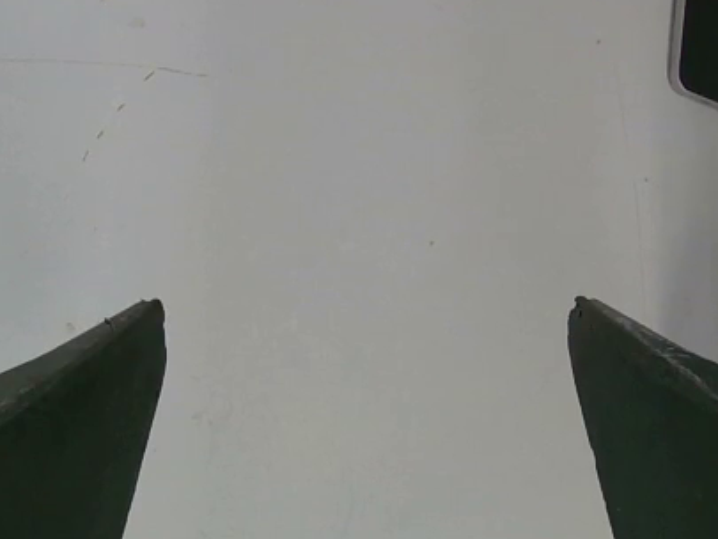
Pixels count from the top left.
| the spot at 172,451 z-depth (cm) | 30.9 |
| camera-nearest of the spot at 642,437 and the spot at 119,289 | spot at 642,437 |
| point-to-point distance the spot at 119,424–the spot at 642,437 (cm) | 8.9 |
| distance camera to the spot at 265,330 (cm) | 32.8 |
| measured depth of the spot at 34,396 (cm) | 9.6 |
